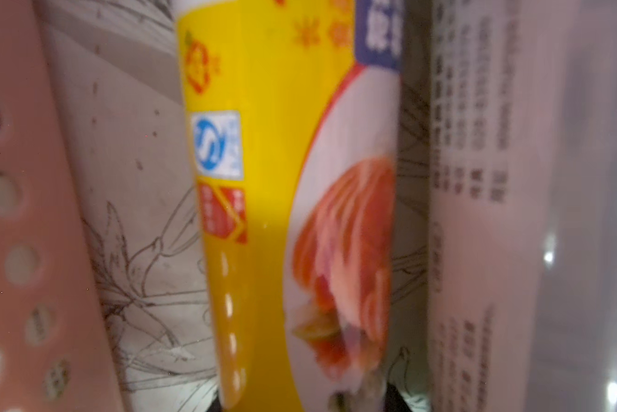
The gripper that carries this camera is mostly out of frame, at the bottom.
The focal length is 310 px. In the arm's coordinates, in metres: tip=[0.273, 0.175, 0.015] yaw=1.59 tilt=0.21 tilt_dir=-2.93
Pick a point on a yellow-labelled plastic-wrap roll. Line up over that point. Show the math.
Yellow-labelled plastic-wrap roll: at (304, 402)
Where the gripper would land: (310, 385)
Offset right in the image ~ 0.001 m
Offset up in the image ~ 0.028 m, after correcting for the viewing angle (in raw pixels, the point is below the landing spot)
Image right, in the arm's axes = (cos(yaw), sin(yaw)) = (cos(1.59), sin(1.59)) = (-0.019, 1.000)
Image up, in the arm's axes = (-sin(yaw), cos(yaw)) = (-1.000, -0.019)
Move = offset right * image right + offset up * image up = 0.001 * (-0.019, 1.000) + 0.028 * (-1.000, -0.019) = (-0.028, 0.000) m
Target = tip + move = (0.273, 0.175) + (-0.028, 0.000) = (0.245, 0.175) m
Length of the move = sqrt((-0.028)**2 + 0.000**2) = 0.028 m
Lined up before moving (within 0.02 m)? 0.028 >= 0.02, so no
